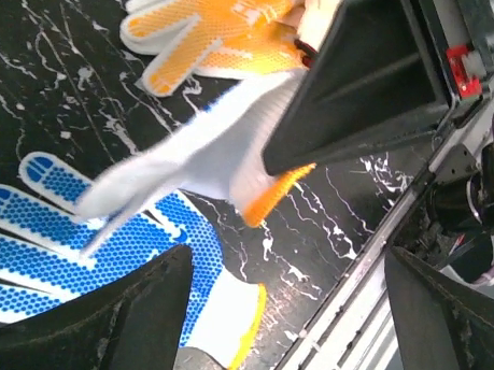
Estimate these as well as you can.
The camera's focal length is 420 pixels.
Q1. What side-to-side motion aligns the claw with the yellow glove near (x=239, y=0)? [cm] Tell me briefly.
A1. Close to 5.1 cm left.

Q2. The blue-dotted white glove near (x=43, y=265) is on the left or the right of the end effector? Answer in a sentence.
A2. Pretty sure it's left.

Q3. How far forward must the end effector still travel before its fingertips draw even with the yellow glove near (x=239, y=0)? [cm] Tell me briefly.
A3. Close to 33.2 cm.

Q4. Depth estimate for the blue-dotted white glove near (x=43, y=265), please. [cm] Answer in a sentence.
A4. I'd estimate 29.5 cm.

